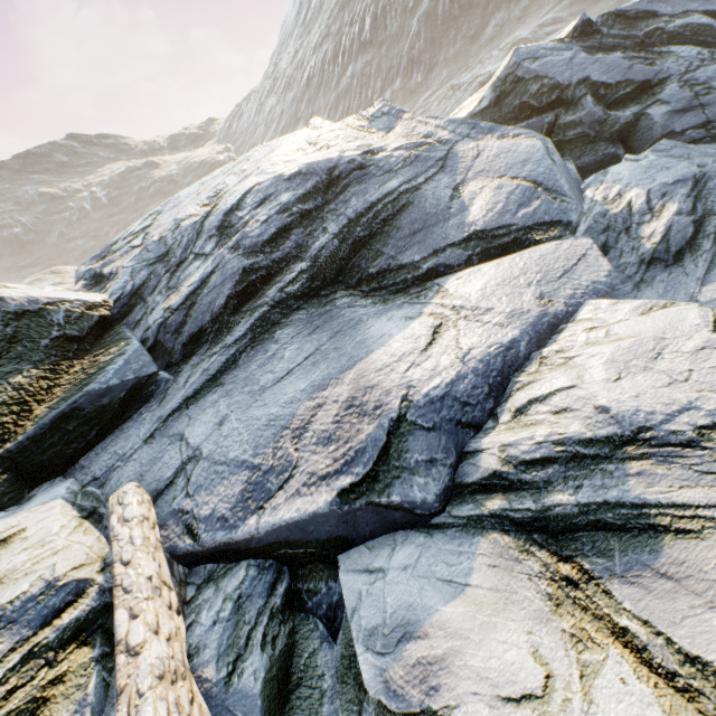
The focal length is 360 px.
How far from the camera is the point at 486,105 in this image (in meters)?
16.2

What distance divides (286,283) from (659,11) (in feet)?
58.8

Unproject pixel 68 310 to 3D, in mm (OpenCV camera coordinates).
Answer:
(-7624, -1253, 9438)

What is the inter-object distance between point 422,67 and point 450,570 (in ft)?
269

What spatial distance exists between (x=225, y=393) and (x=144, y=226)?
10.5 meters

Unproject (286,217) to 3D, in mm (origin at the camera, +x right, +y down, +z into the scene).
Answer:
(-1925, -3805, 9703)

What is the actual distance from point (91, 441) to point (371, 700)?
7.49m

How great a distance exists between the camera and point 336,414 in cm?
593

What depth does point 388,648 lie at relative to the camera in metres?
4.02

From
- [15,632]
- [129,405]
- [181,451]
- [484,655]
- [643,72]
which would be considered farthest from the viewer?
[643,72]

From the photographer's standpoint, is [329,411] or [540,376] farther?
[329,411]

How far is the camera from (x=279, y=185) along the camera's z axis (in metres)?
10.6

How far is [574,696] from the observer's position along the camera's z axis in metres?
3.11

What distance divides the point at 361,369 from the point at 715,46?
59.9 feet

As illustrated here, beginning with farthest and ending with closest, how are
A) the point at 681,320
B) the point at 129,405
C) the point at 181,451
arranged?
the point at 129,405
the point at 181,451
the point at 681,320

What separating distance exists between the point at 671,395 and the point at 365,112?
14.2 metres

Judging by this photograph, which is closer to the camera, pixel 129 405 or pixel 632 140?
pixel 129 405

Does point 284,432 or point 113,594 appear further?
point 284,432

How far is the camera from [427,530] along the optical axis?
5.08 m

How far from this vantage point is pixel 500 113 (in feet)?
51.5

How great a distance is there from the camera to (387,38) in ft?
227

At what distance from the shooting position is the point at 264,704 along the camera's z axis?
4281 mm

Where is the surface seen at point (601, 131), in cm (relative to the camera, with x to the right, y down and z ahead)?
(899, -837, 1323)
